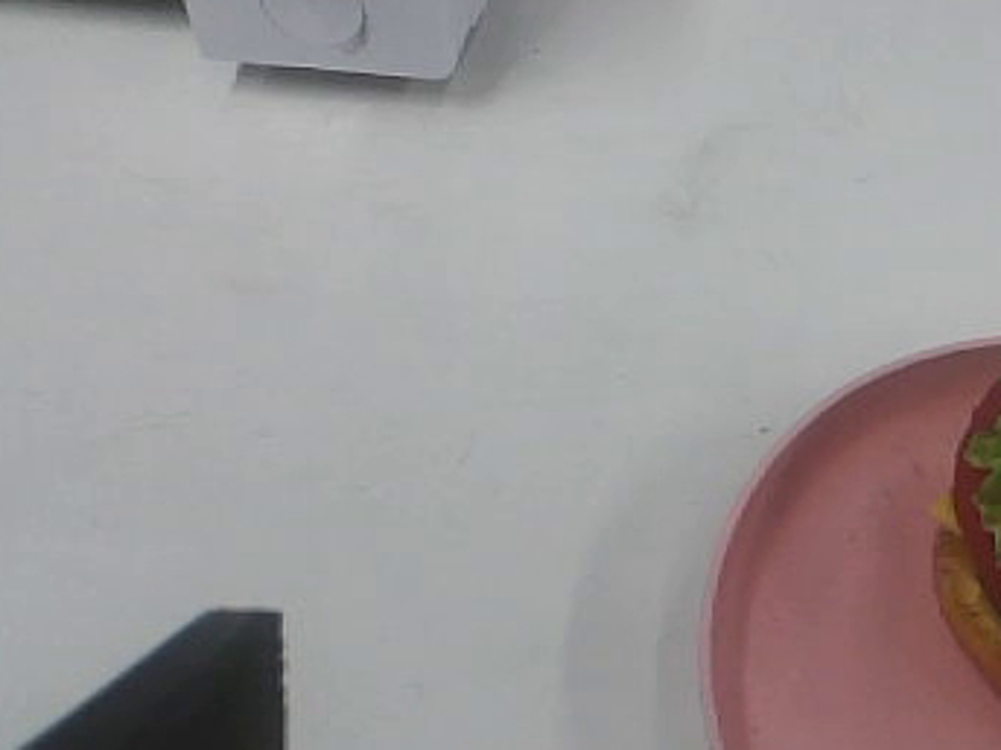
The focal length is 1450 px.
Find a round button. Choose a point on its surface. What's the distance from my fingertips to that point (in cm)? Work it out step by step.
Where the fingertips would meet: at (705, 710), depth ≈ 12.0 cm
Round button: at (310, 1), depth ≈ 49.9 cm
Ahead = object depth - fingertip depth = 49.9 - 12.0 = 37.9 cm
Right of the fingertips ≈ -13.4 cm
Down from the fingertips ≈ -14.4 cm
Total distance = sqrt(ahead^2 + right^2 + down^2) = sqrt(37.9^2 + (-13.4)^2 + (-14.4)^2) = 42.7 cm
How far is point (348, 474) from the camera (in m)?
0.428
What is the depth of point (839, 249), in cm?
49.6
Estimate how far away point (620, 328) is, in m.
0.469
